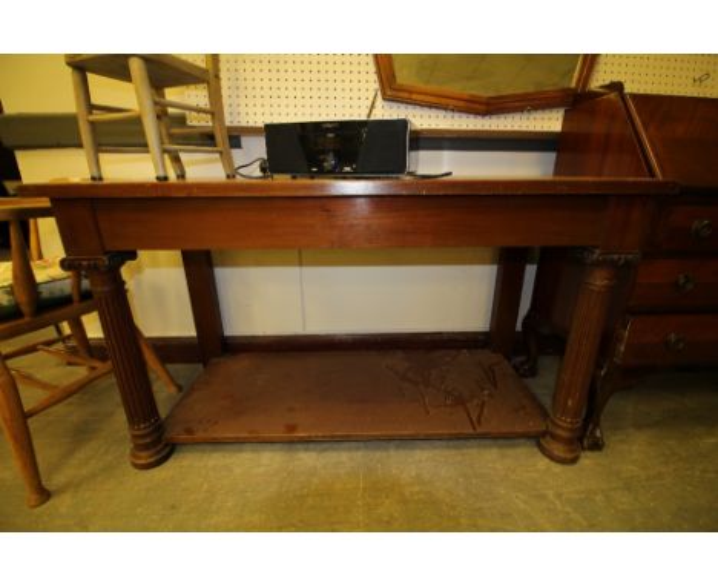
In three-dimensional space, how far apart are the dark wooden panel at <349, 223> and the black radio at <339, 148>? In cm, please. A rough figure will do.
25 cm
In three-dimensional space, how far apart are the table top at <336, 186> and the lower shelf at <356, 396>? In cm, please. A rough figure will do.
69 cm
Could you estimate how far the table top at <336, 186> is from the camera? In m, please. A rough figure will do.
0.80 m
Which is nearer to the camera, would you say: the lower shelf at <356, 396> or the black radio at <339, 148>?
The black radio
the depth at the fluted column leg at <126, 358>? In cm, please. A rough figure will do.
96 cm
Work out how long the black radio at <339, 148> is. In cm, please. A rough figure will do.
36 cm
